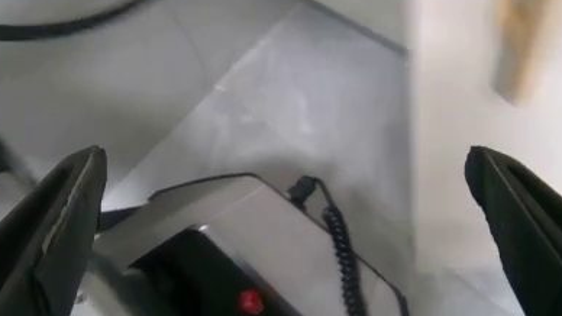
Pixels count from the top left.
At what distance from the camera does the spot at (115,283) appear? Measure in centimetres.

about 38.4 centimetres

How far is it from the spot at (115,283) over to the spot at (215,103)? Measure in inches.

about 24.5 inches

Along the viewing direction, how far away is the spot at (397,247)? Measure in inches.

about 29.5 inches

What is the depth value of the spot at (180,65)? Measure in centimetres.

about 91.6 centimetres

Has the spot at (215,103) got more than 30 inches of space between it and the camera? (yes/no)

yes

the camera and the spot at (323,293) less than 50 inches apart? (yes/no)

yes

